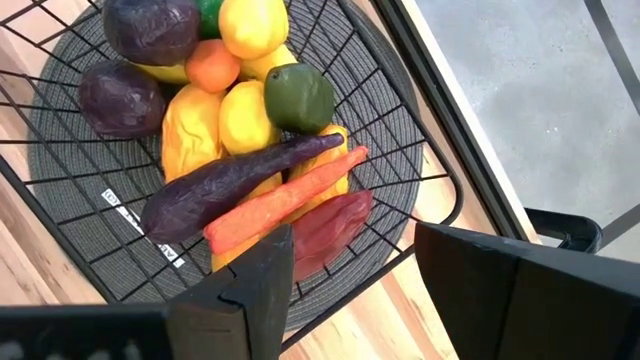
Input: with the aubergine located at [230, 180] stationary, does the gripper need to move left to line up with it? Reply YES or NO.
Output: YES
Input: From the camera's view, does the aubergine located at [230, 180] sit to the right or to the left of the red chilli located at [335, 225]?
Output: left
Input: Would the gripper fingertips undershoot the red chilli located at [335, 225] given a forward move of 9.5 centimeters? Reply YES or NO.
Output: YES
